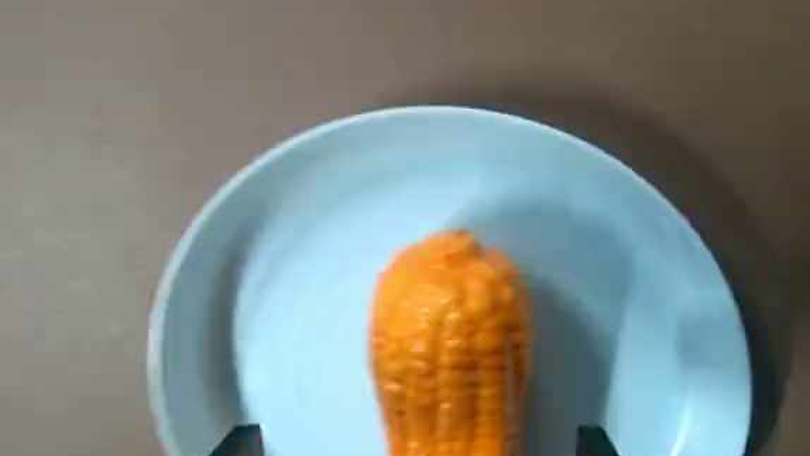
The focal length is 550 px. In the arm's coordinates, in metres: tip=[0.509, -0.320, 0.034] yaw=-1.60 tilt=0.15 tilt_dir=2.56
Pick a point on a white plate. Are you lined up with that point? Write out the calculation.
White plate: at (261, 308)
Spot straight below the gripper: (423, 432)
Error right in the image ≈ -0.058 m
Error up in the image ≈ 0.025 m
Image right, in the arm's axes = (cos(yaw), sin(yaw)) = (cos(-1.60), sin(-1.60)) = (-0.029, -1.000)
Image up, in the arm's axes = (-sin(yaw), cos(yaw)) = (1.000, -0.029)
Move = error right · image right + error up · image up = -0.058 · (-0.029, -1.000) + 0.025 · (1.000, -0.029) = (0.027, 0.057) m
Goal = tip + move = (0.509, -0.320) + (0.027, 0.057) = (0.536, -0.263) m
Distance to move = √(0.027² + 0.057²) = 0.063 m
Lined up (within 0.02 m)? 0.063 ≥ 0.02, so no
